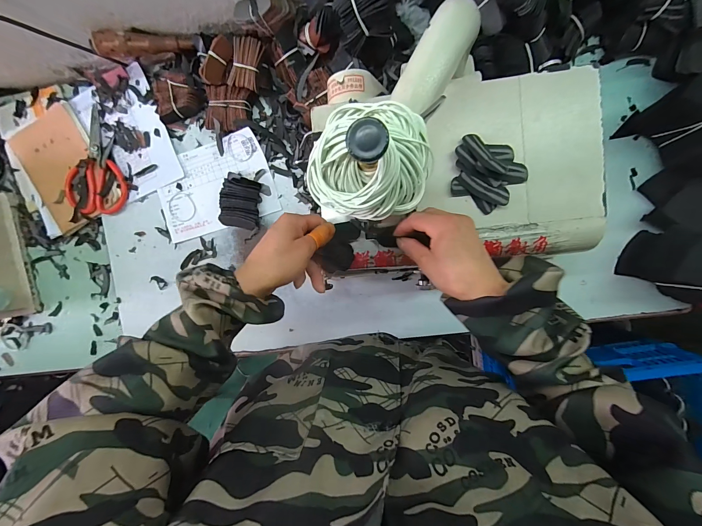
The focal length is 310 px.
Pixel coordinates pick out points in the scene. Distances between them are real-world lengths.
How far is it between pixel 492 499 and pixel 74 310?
752 mm

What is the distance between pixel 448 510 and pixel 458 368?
0.540 feet

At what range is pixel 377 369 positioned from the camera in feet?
1.187

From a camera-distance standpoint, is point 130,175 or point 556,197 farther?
point 130,175

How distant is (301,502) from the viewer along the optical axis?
0.219 metres

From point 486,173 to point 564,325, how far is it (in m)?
0.184

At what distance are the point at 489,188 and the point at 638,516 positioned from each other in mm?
303

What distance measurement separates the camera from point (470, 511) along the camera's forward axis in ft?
0.684

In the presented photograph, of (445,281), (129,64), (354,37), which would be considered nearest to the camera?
(445,281)

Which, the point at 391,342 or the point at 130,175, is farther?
the point at 130,175

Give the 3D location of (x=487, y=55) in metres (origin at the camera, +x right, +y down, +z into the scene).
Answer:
(0.174, -0.265, 0.390)

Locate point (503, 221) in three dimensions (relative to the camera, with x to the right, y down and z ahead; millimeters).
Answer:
(186, -51, 373)

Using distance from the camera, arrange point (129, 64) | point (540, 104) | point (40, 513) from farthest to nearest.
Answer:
point (129, 64) > point (540, 104) > point (40, 513)

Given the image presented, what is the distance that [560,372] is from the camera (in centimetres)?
27.3

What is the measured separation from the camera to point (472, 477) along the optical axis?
22.4cm

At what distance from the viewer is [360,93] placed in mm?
380

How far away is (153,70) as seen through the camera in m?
0.538

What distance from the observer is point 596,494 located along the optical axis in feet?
0.681

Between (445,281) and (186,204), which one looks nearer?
(445,281)

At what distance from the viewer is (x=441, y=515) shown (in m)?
0.201

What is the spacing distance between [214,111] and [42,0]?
232 millimetres

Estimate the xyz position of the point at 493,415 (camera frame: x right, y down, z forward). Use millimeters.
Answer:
(127, 136, 271)

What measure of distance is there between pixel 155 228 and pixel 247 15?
378 mm
